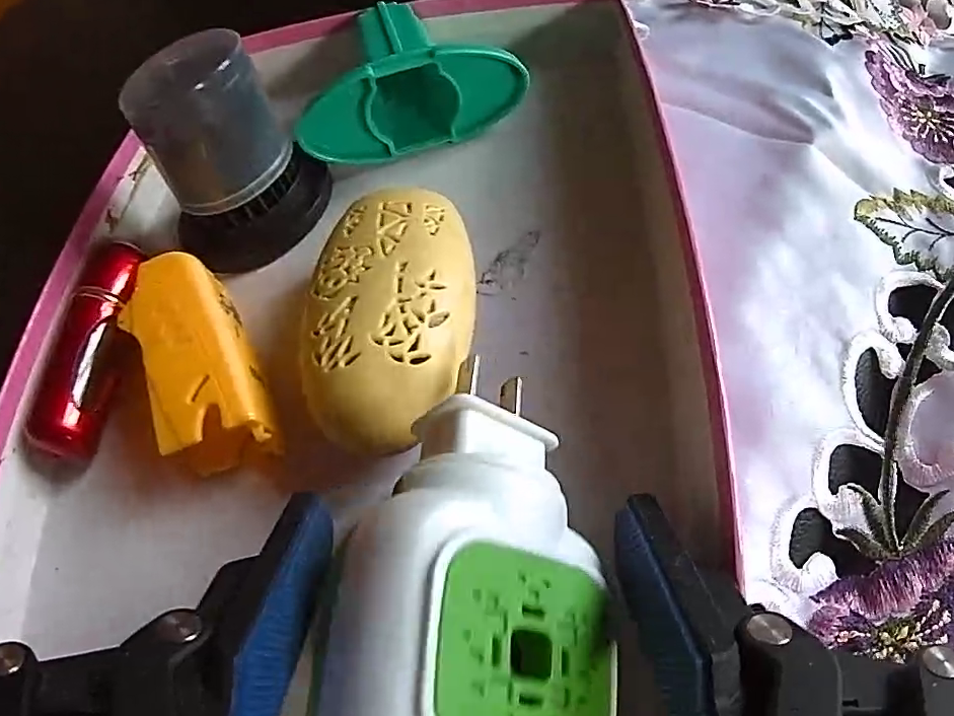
Q: Any idea how wide the yellow shell located at (387, 315) is? Use a full sentence.
A: Measured across, the yellow shell located at (387, 315) comes to 0.041 m.
Q: What's the depth of the yellow shell located at (387, 315) in this frame? Use a full sentence.
A: The yellow shell located at (387, 315) appears at a camera distance of 0.139 m.
